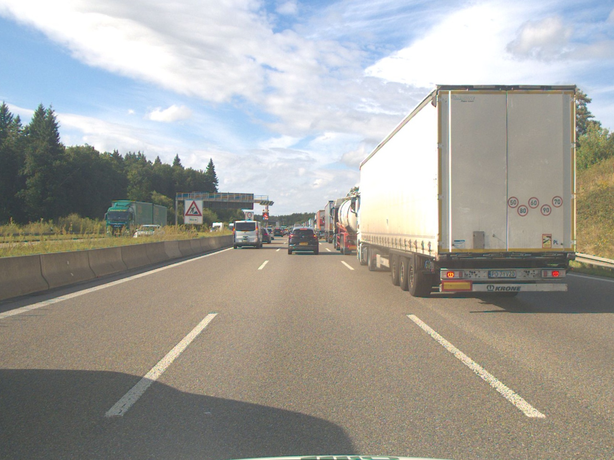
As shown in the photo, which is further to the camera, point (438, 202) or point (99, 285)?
point (99, 285)

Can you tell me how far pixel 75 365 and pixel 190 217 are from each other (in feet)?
119

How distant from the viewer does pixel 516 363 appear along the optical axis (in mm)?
7055

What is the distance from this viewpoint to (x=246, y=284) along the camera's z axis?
16807mm

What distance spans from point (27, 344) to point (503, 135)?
8371 mm

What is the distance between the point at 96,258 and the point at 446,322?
13.0 meters

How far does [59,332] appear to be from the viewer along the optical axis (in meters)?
8.88

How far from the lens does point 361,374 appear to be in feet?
21.4

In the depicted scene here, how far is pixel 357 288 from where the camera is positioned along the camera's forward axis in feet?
51.9

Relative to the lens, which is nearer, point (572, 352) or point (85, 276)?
point (572, 352)

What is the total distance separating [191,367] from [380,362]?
7.06ft

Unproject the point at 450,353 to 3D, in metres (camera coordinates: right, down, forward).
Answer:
(1.78, 1.46, 7.66)

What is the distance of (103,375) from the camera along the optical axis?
6576 mm

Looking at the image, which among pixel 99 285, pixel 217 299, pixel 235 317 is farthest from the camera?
pixel 99 285

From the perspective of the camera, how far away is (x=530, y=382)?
6.20 metres

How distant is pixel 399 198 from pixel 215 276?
6.88 meters

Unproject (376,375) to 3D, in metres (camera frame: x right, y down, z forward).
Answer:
(0.73, 1.46, 6.53)

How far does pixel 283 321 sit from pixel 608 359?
192 inches

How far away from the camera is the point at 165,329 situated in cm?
937

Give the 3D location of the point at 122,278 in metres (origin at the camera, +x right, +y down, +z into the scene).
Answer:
(-5.61, 1.40, 18.96)

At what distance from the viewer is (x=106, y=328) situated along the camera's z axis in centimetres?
939

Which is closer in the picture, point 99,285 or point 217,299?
point 217,299

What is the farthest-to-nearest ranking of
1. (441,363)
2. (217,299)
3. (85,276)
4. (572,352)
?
(85,276) → (217,299) → (572,352) → (441,363)
